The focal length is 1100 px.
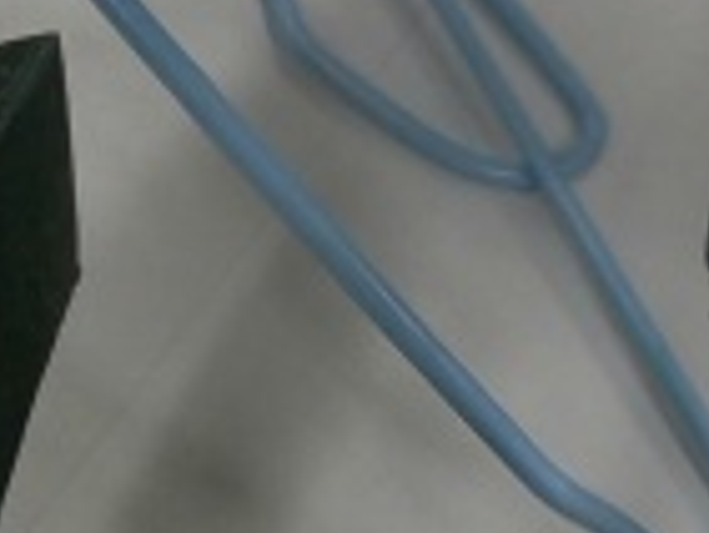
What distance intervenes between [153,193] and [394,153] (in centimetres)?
4.1

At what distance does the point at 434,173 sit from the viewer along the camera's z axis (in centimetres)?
18.5

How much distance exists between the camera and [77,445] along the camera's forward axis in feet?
0.506

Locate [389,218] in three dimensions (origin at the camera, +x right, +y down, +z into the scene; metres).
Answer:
(0.006, -0.008, 0.180)

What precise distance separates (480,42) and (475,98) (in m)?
0.011

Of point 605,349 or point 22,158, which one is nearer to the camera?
point 22,158

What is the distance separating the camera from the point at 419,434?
6.56 inches

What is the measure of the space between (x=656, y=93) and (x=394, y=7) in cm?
5.1

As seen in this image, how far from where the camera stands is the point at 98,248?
0.545ft

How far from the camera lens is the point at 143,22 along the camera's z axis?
18.3 cm

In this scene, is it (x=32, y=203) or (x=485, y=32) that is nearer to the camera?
(x=32, y=203)

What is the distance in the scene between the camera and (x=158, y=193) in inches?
6.77

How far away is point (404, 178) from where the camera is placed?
0.183m

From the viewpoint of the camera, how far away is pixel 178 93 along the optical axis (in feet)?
0.590

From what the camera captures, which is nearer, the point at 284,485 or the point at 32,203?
the point at 32,203

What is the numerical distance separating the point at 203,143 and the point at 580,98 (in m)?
0.070

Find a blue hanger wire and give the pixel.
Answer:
(269, 178)

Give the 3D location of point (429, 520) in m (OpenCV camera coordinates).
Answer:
(0.011, 0.037, 0.162)
